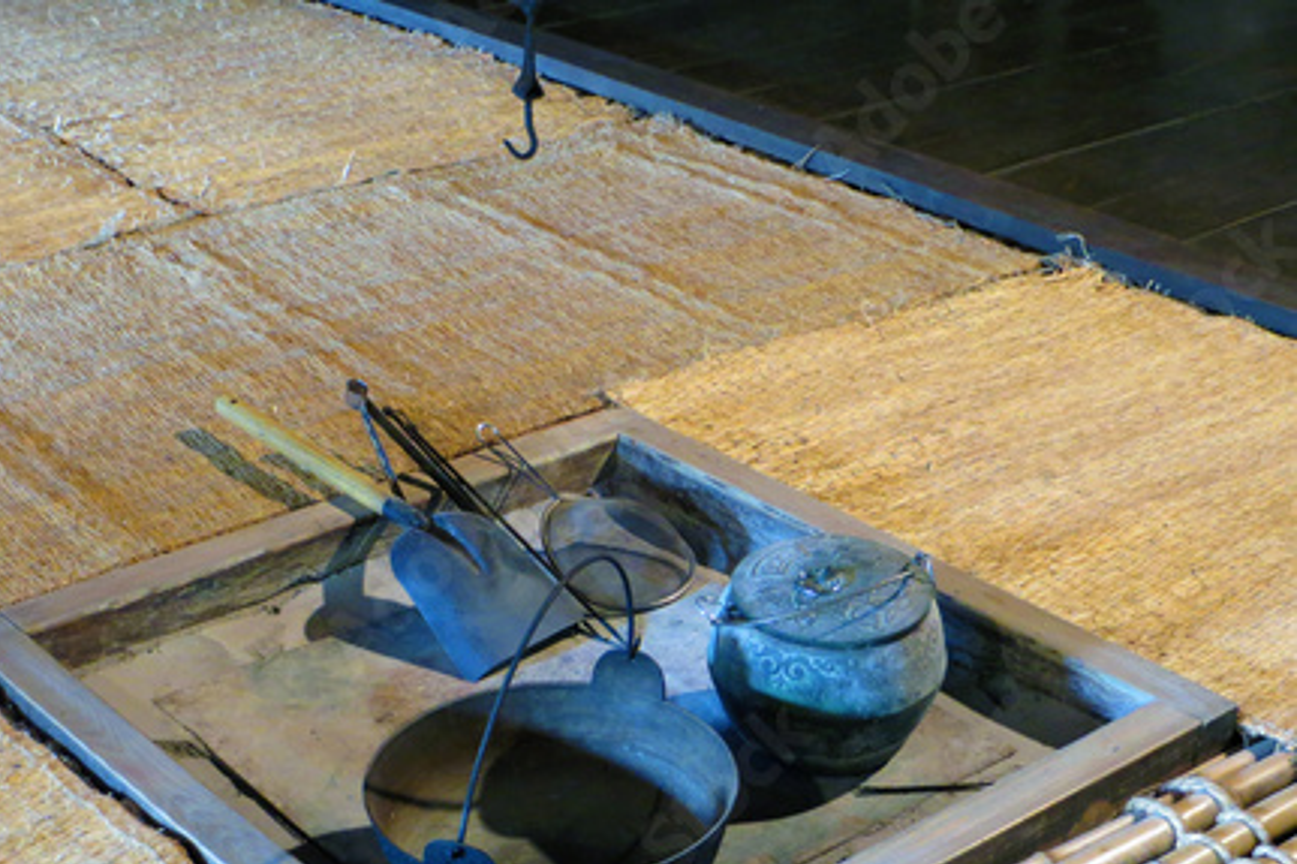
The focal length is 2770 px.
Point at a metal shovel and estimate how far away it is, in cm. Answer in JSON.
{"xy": [437, 558], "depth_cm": 282.8}
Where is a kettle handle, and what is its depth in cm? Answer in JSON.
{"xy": [823, 600], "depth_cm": 255.8}
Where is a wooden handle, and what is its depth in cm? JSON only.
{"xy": [305, 456], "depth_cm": 296.9}
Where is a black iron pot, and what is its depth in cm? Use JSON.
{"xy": [558, 811], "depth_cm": 263.3}
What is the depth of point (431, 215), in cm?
384.4
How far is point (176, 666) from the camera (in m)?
2.80
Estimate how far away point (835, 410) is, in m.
3.25
